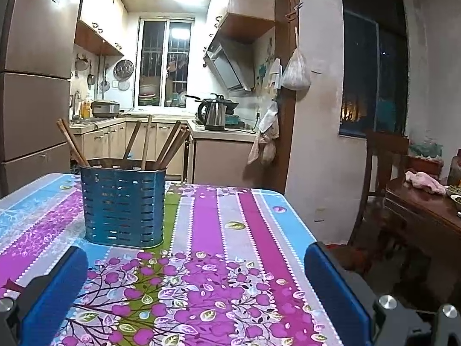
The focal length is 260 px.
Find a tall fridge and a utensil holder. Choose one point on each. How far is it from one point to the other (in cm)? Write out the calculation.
Tall fridge: at (11, 13), depth: about 67.0 cm
Utensil holder: at (122, 198), depth: about 41.7 cm
Gap in the image plane: about 88.7 cm
Depth gap = 67.0 - 41.7 = 25.3 cm
Total distance = sqrt(gap in the image plane^2 + depth gap^2) = sqrt(88.7^2 + 25.3^2) = 92.2 cm
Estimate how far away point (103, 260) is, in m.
0.40
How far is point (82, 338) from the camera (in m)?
0.23
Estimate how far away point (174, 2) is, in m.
2.85
